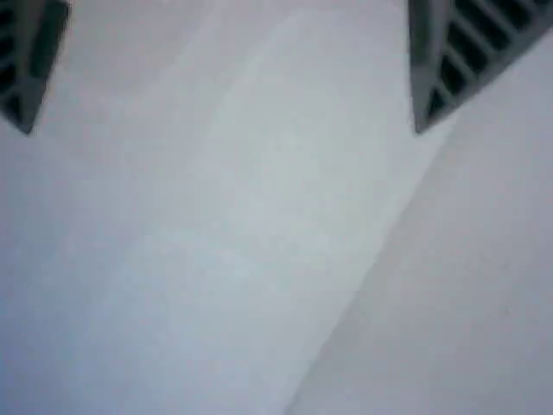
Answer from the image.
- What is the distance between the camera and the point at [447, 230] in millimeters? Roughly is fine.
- 229 mm
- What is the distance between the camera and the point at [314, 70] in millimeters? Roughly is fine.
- 242 mm
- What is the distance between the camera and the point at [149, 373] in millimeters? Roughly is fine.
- 229 mm
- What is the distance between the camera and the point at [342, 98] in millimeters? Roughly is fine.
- 239 mm
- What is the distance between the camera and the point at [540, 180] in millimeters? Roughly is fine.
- 229 mm
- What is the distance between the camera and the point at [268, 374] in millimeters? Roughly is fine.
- 225 mm
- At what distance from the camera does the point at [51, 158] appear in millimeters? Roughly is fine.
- 244 mm
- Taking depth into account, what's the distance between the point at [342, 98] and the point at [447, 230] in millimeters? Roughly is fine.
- 100 mm
